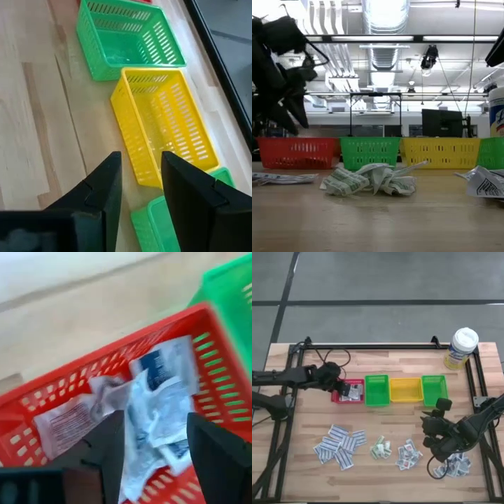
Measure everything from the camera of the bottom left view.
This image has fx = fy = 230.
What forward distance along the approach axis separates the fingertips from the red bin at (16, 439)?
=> 5 millimetres
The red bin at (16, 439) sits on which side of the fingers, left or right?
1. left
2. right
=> 1
